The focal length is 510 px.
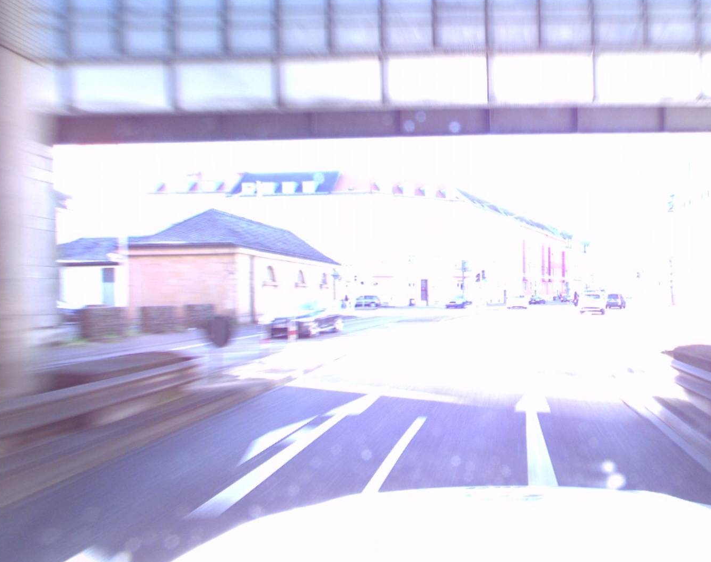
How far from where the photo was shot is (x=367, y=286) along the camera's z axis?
70120 millimetres

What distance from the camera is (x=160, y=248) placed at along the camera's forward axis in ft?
86.4

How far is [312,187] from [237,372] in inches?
2515

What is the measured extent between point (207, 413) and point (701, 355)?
6414 millimetres

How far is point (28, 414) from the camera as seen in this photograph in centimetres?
573

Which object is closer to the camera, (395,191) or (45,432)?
(45,432)

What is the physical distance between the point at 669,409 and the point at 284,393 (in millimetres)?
5919

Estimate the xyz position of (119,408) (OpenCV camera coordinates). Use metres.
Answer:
(-2.56, 1.46, 6.83)

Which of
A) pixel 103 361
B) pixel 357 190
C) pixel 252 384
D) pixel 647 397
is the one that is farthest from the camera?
pixel 357 190

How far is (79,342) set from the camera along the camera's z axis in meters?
17.7

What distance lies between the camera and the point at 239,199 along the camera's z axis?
245ft

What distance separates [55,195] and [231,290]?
9.41 metres

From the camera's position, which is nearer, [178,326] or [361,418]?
[361,418]

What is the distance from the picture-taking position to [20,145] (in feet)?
20.3

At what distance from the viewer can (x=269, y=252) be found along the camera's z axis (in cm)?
2869

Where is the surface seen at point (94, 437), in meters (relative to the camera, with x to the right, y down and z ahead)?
(-2.52, 1.58, 6.12)

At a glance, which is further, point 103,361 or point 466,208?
point 466,208

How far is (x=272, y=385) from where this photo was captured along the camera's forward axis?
9.56 m

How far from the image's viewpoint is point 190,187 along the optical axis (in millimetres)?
78545

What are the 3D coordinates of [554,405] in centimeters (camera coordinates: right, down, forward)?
(260, 163, 631)

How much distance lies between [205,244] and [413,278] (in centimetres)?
4858

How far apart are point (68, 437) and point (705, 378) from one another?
666cm

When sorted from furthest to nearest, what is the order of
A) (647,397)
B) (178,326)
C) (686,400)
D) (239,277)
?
(239,277) → (178,326) → (647,397) → (686,400)
